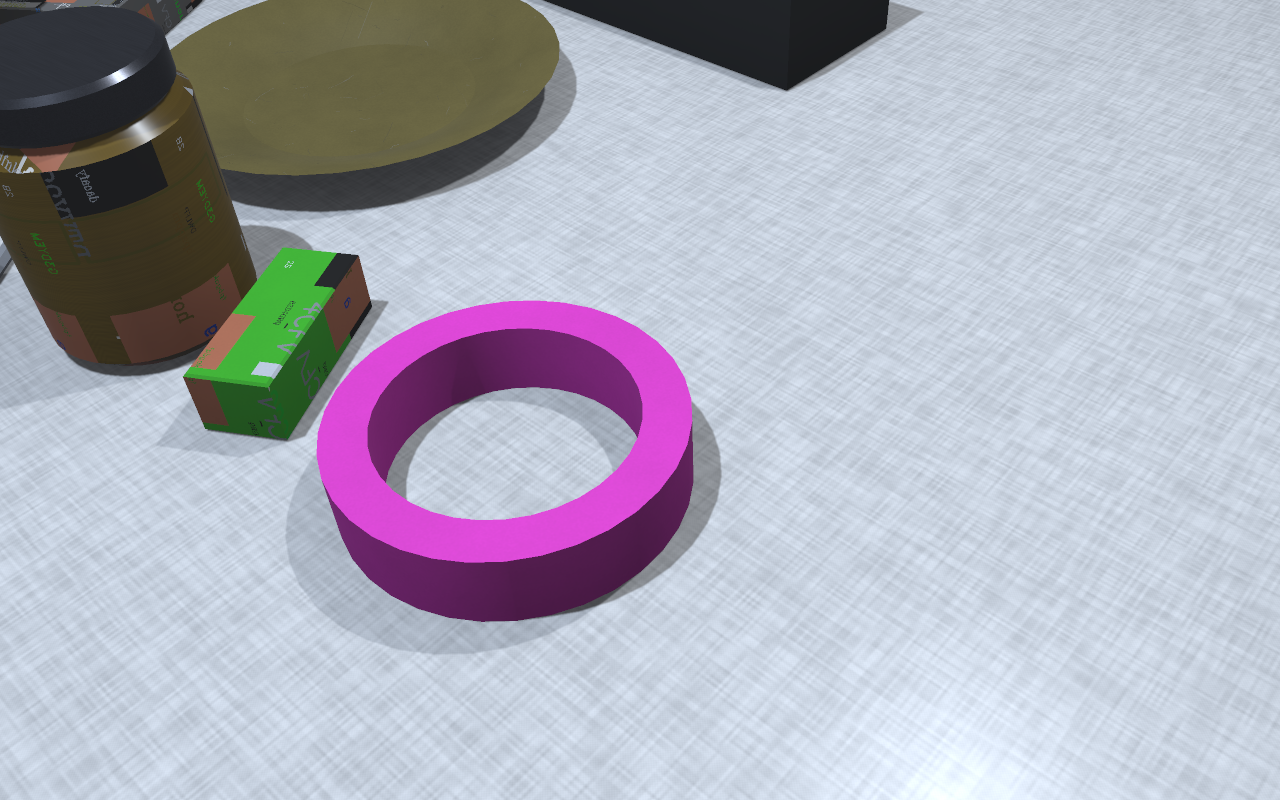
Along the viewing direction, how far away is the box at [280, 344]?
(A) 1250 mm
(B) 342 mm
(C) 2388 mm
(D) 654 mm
B
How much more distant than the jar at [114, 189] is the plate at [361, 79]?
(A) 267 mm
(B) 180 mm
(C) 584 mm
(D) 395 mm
B
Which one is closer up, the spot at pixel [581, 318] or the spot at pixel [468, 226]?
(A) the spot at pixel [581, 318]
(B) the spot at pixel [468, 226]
A
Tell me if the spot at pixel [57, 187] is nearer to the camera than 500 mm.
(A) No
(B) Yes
B
